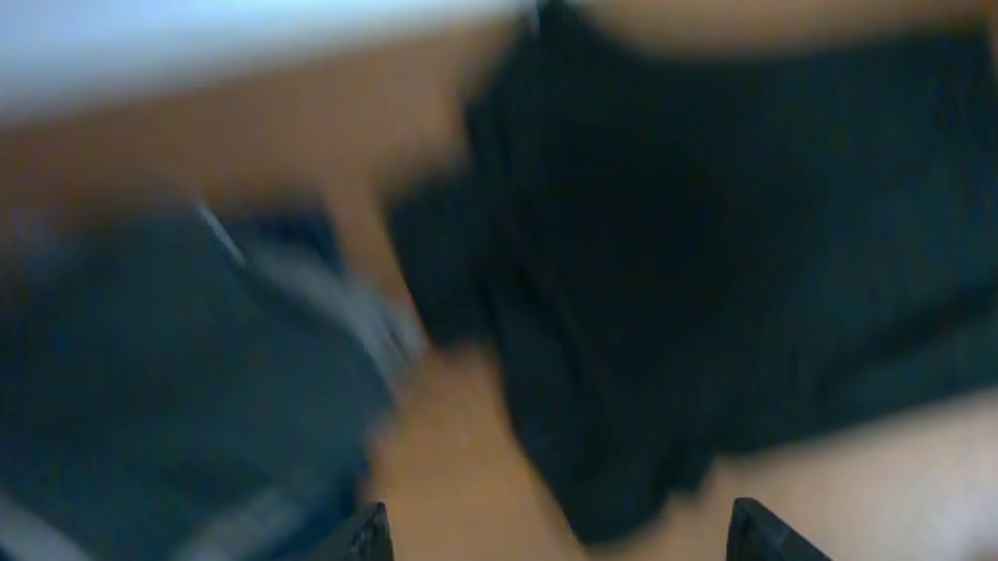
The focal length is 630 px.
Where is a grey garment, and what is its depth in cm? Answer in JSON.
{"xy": [170, 390], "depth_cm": 39.2}
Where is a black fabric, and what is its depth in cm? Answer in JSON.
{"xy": [748, 243], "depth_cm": 56.5}
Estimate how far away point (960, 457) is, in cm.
51.7
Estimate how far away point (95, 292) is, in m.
0.42
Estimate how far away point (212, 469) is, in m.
0.38
